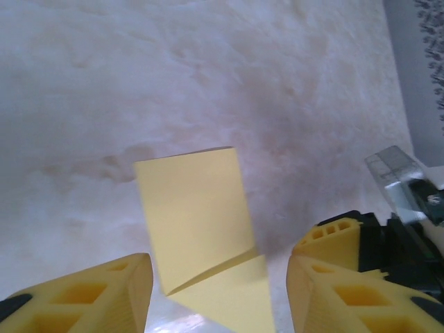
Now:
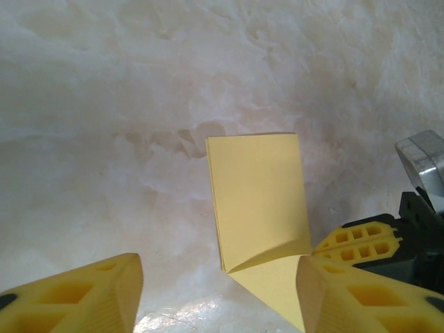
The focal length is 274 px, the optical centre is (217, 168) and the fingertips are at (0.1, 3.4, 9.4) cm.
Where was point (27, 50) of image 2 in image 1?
out of view
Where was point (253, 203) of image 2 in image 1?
[191, 221]
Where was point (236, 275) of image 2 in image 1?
[177, 295]
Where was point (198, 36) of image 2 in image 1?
[117, 61]
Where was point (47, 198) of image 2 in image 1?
out of view
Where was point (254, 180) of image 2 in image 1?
[191, 197]
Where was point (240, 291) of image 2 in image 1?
[183, 312]
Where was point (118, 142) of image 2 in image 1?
[35, 177]
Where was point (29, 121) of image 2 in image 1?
out of view
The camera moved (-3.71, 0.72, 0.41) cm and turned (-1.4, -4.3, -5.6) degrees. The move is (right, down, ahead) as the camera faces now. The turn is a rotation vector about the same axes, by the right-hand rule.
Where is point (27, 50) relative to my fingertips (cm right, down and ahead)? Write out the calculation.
In image 1: out of view, so can't triangulate
Depth ~ 14.4 cm
Right of the camera ~ -10.1 cm
Down from the camera ~ -6.3 cm
Offset = (right, down, depth) - fingertips = (-10.1, -6.3, 14.4) - (0.1, 3.4, 9.4) = (-10.2, -9.7, 5.0) cm
Would closing now pinch that exact spot? no
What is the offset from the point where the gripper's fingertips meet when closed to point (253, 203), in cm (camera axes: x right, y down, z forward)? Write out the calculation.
In image 1: (191, 221)
Lens distortion: small
Without the rotation = (191, 221) rotated by (1.4, 4.3, 5.6) degrees = (207, 212)
Disparity in x = 207 - 253 = -46 px
Pixels from centre = 207 - 217 = -10 px
Depth = (focal length * move right - pixels from centre * move ahead) / disparity = (274 * (-3.71) - (-10) * 0.41) / (-46) = (-1016.54 - (-4.1)) / (-46) = -1012.44 / (-46) = 22.0 cm
Right of the camera = (x - centre x) * depth / focal length = (253 - 217) * 22.0 / 274 = 2.9 cm
Down from the camera = (y - centre y) * depth / focal length = (203 - 168) * 22.0 / 274 = 2.8 cm
Offset = (right, down, depth) - fingertips = (2.9, 2.8, 22.0) - (0.1, 3.4, 9.4) = (2.8, -0.6, 12.6) cm
Would closing now pinch that exact spot? no
